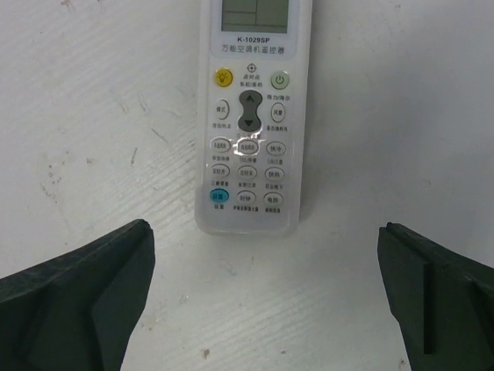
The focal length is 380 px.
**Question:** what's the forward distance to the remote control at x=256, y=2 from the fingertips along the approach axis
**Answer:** Around 8.5 centimeters forward.

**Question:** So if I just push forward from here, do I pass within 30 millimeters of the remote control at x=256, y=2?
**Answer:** Nope

